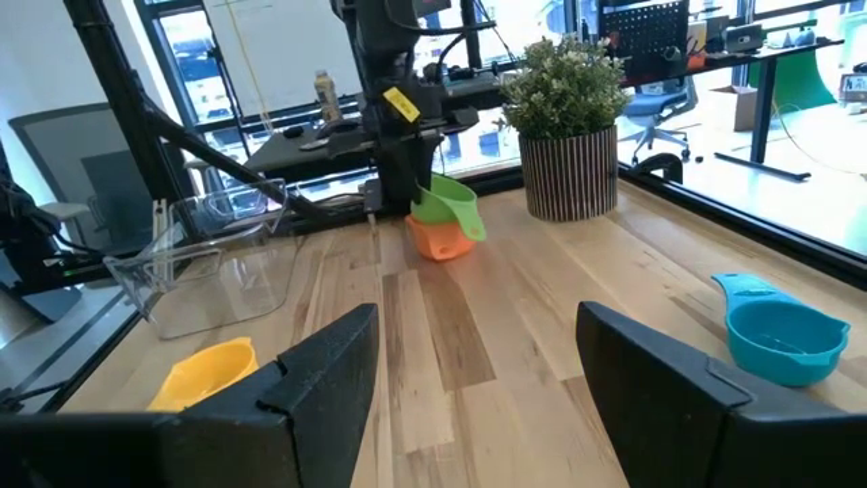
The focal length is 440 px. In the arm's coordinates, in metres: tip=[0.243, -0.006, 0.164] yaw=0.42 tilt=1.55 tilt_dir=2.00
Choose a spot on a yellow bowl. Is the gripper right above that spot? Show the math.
Yellow bowl: at (218, 366)
Spot straight below the gripper: below the image
Gap right in the image ≈ -0.234 m
Gap up in the image ≈ 0.221 m
Image right, in the arm's axes = (cos(yaw), sin(yaw)) = (cos(0.42), sin(0.42)) = (0.913, 0.408)
Image up, in the arm's axes = (-sin(yaw), cos(yaw)) = (-0.408, 0.913)
Move = gap right * image right + gap up * image up = -0.234 * (0.913, 0.408) + 0.221 * (-0.408, 0.913) = (-0.304, 0.106) m
Goal = tip + move = (0.243, -0.006) + (-0.304, 0.106) = (-0.061, 0.100) m
Length of the move = sqrt((-0.304)^2 + 0.106^2) = 0.322 m
Lined up (within 0.02 m)? 0.322 >= 0.02, so no
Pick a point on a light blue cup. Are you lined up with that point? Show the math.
Light blue cup: at (787, 339)
Spot straight below the gripper: below the image
Gap right in the image ≈ 0.213 m
Gap up in the image ≈ 0.172 m
Image right, in the arm's axes = (cos(yaw), sin(yaw)) = (cos(0.42), sin(0.42)) = (0.913, 0.408)
Image up, in the arm's axes = (-sin(yaw), cos(yaw)) = (-0.408, 0.913)
Move = gap right * image right + gap up * image up = 0.213 * (0.913, 0.408) + 0.172 * (-0.408, 0.913) = (0.124, 0.244) m
Goal = tip + move = (0.243, -0.006) + (0.124, 0.244) = (0.367, 0.238) m
Length of the move = sqrt(0.124^2 + 0.244^2) = 0.274 m
Lined up (within 0.02 m)? 0.274 >= 0.02, so no
